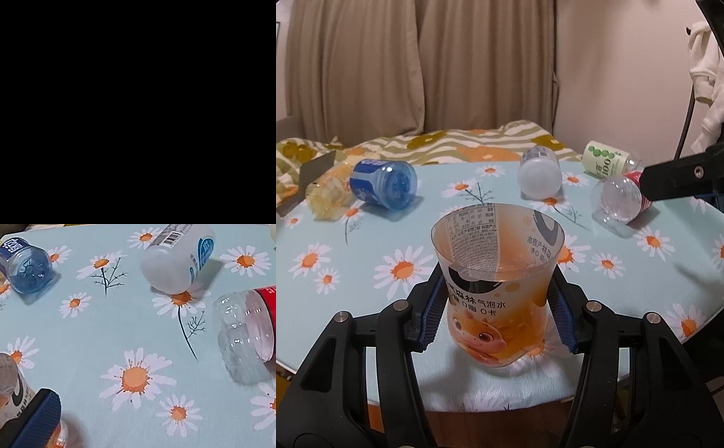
Prompt: Which one is farther, camera-wise: the spot at (x=154, y=248) or the spot at (x=195, y=427)? Reply in plain English.
Response: The spot at (x=154, y=248) is the more distant one.

Prompt: Which one is farther, camera-wise: the spot at (x=259, y=430) or the spot at (x=139, y=348)? Reply in plain English.
Response: The spot at (x=139, y=348) is the more distant one.

Prompt: Which one is farther, camera-wise: the spot at (x=184, y=347) or the spot at (x=223, y=247)? Reply in plain English.
Response: The spot at (x=223, y=247) is the more distant one.

Prompt: The spot at (x=180, y=289) is how far from the camera in mm? Roughly is fine. Reply in plain English.
Response: 263 millimeters.

Prompt: Next, the distance between the spot at (x=223, y=247) and the spot at (x=195, y=427). Give it in mm. Roughly is fine. Reply in plain English.
Response: I get 230 millimeters.

